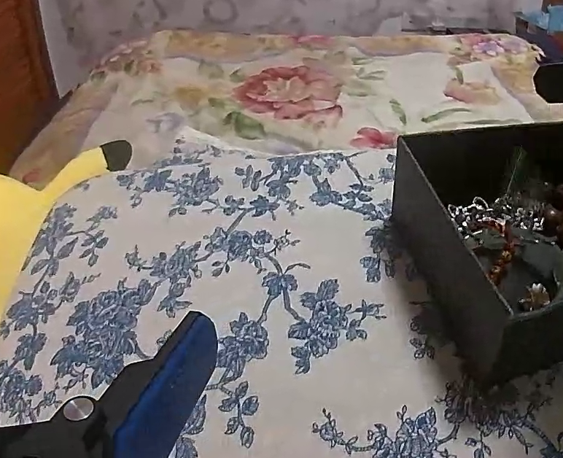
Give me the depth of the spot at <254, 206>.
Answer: 28.7 cm
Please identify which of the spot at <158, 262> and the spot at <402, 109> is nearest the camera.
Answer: The spot at <158, 262>
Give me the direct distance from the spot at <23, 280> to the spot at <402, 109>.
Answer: 86.7 cm
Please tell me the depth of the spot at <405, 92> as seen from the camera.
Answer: 100.1 cm
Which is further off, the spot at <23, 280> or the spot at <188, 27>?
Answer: The spot at <188, 27>
